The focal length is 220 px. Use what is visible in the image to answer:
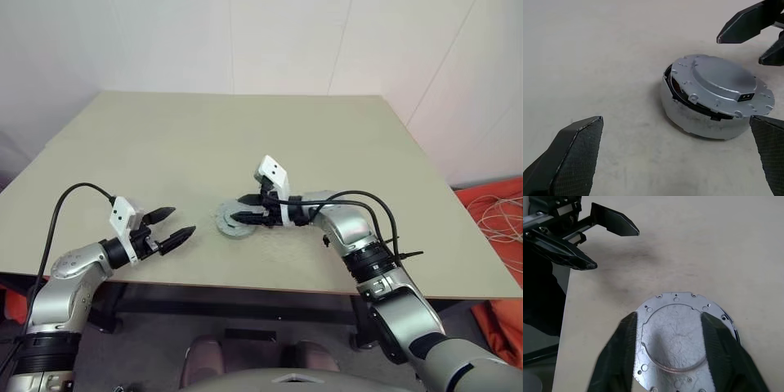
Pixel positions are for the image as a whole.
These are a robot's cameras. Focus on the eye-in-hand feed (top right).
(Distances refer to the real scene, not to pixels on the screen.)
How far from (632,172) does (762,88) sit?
139 mm

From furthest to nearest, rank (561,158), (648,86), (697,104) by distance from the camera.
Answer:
(648,86) → (697,104) → (561,158)

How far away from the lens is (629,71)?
256 millimetres

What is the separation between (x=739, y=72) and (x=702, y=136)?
0.227ft

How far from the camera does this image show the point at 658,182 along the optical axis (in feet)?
0.526

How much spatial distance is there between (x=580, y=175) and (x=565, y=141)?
0.013 m

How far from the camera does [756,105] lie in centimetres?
18.1

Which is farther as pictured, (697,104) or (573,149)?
(697,104)

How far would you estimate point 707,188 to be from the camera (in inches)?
6.39

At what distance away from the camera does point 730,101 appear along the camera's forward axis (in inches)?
7.02

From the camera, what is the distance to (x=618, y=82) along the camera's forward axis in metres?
0.238

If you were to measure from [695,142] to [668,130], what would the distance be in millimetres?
26

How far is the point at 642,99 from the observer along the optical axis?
224mm

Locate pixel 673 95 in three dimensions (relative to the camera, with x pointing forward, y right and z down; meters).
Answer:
(0.185, 0.017, -0.002)

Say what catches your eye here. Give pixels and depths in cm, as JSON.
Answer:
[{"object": "lid", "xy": [718, 84], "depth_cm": 18.2}]

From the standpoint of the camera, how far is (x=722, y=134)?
182 millimetres

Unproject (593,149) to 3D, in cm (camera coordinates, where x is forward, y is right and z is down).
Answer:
(8.7, -2.4, 2.1)

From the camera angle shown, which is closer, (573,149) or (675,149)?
(573,149)
